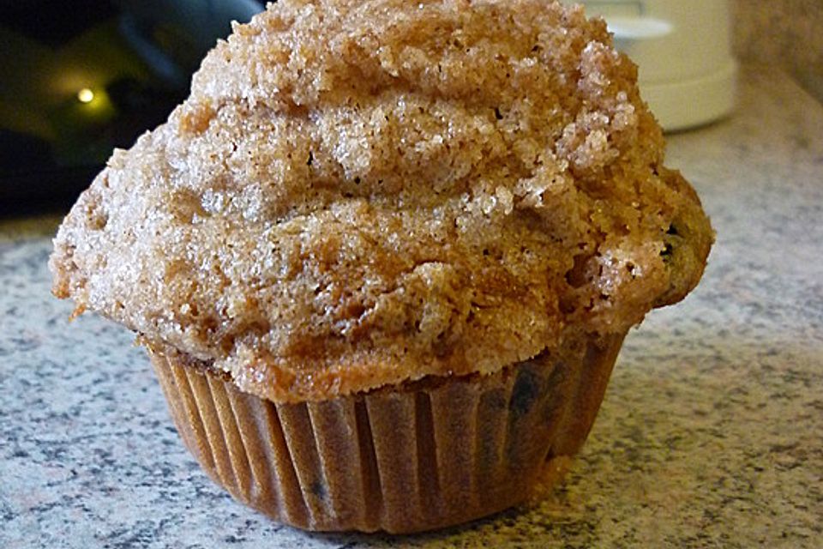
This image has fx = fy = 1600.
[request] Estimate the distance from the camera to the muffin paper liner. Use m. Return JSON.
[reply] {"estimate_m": 0.23}
